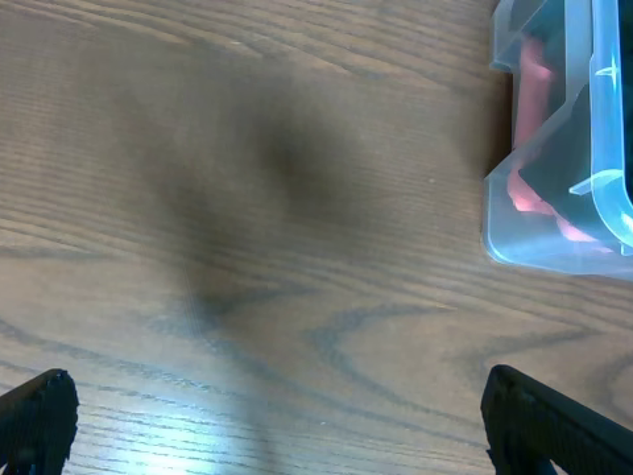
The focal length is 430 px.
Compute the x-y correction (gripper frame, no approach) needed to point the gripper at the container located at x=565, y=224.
right by 16.9 cm, then down by 2.8 cm

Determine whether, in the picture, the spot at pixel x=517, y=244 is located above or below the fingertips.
above

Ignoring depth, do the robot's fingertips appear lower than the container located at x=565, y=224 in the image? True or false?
true

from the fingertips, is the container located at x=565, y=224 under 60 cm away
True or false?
true

